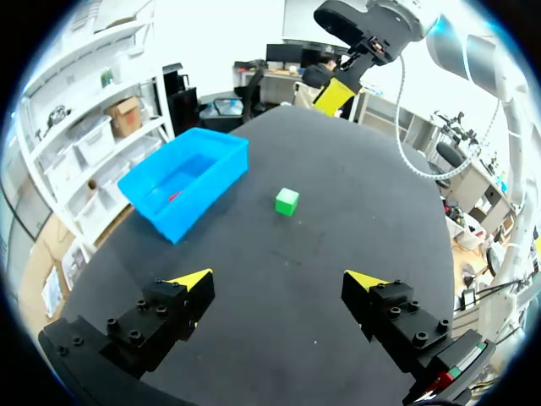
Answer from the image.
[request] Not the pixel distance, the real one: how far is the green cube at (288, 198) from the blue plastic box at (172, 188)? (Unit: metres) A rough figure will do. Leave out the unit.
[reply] 0.24
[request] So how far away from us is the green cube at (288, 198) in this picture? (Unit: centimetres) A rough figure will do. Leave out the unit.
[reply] 29
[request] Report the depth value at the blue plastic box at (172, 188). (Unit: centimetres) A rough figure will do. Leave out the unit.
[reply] 32
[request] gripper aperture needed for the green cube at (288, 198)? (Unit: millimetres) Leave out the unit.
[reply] 36
